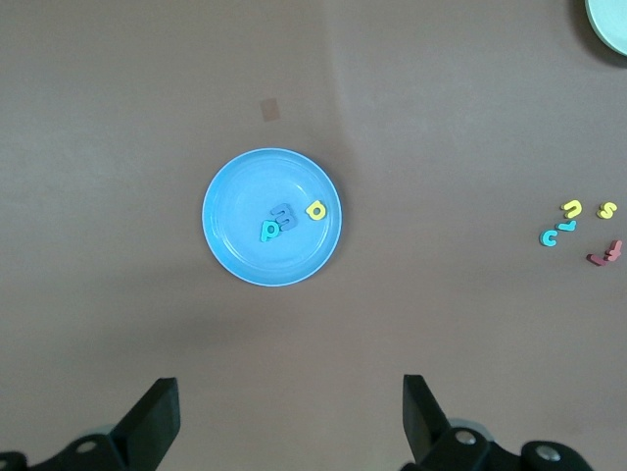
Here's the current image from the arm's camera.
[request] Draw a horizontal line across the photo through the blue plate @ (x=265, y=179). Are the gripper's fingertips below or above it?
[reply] In the photo, the gripper's fingertips are below the blue plate @ (x=265, y=179).
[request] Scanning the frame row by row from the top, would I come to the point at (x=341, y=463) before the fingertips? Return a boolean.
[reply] False.
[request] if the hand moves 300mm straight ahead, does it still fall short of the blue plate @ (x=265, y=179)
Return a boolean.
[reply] true
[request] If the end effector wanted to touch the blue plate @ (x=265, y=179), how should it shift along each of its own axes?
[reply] The hand-frame displacement from the fingertips to the blue plate @ (x=265, y=179) is 65mm to the left, 116mm up and 398mm forward.
